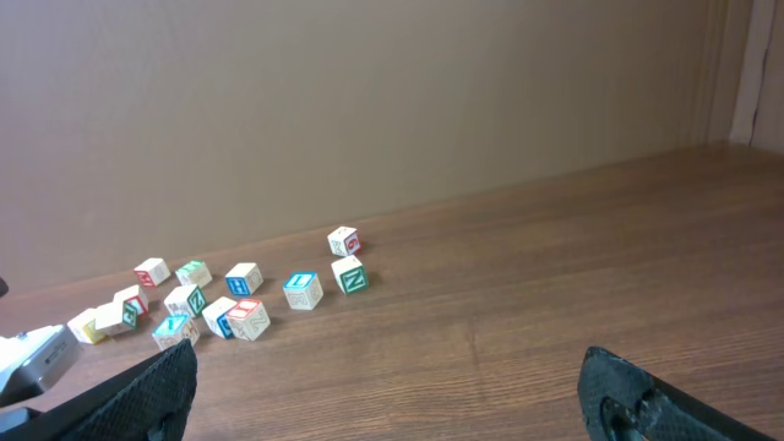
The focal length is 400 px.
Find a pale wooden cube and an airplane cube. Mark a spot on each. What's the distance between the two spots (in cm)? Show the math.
Pale wooden cube: pixel (175, 330), depth: about 41.3 cm
Airplane cube: pixel (243, 277), depth: about 48.8 cm
Gap in the image plane: about 6.2 cm
Depth gap = 48.8 - 41.3 = 7.5 cm
Distance = sqrt(gap in the image plane^2 + depth gap^2) = sqrt(6.2^2 + 7.5^2) = 9.7 cm
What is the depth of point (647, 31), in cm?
55.1
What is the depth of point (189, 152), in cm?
59.6
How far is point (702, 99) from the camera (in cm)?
59.3
